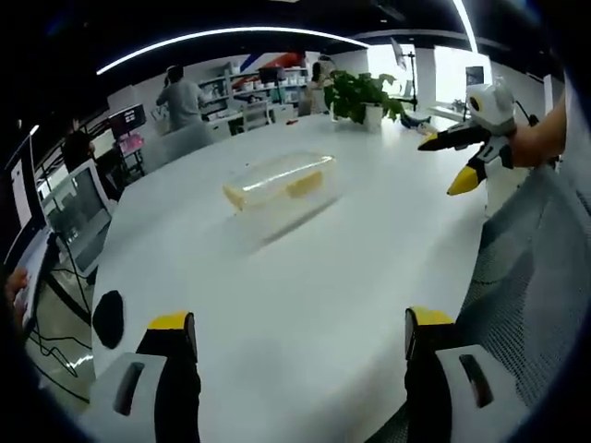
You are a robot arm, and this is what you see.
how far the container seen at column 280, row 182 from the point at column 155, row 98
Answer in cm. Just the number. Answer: 518.0
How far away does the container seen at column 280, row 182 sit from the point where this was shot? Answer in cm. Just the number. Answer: 26.6
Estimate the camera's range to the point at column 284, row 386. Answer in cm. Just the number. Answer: 13.0
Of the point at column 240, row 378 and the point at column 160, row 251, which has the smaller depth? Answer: point at column 240, row 378
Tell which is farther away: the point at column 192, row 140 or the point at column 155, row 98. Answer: point at column 155, row 98
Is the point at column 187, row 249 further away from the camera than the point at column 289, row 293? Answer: Yes.
